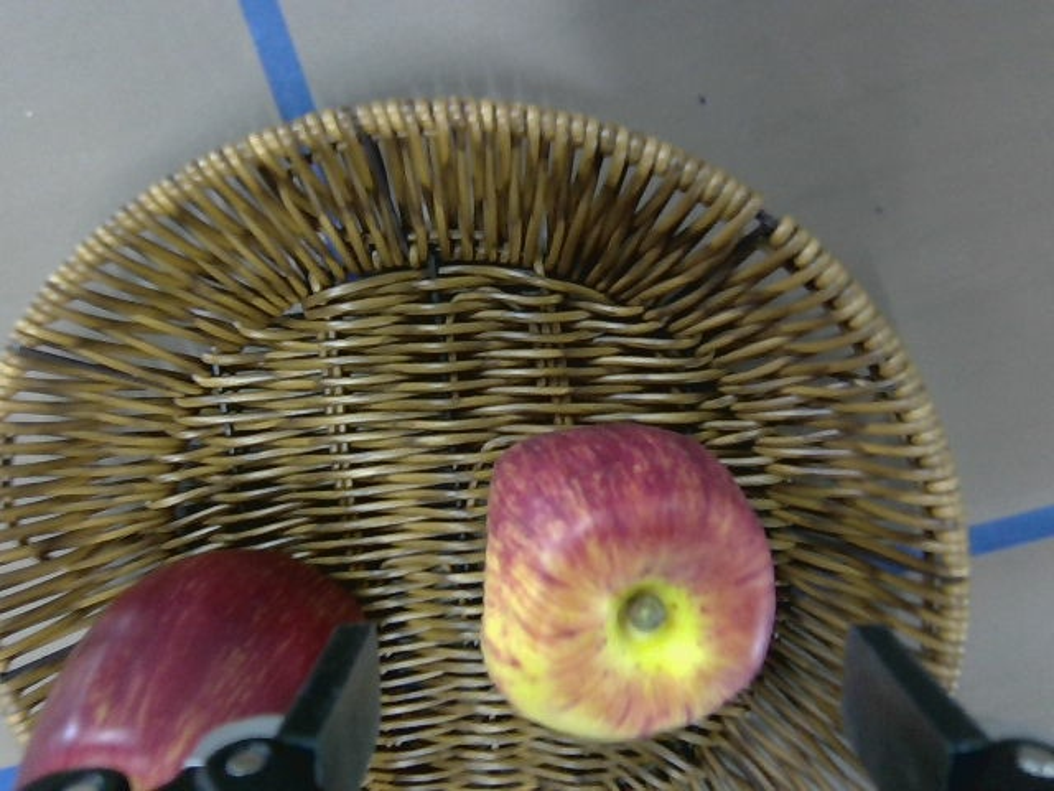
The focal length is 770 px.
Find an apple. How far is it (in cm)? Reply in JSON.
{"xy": [631, 580], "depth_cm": 17.1}
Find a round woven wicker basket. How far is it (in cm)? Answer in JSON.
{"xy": [293, 355], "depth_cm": 22.5}
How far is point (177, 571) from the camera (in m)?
0.20
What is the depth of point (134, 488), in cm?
22.6
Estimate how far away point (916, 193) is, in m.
0.21
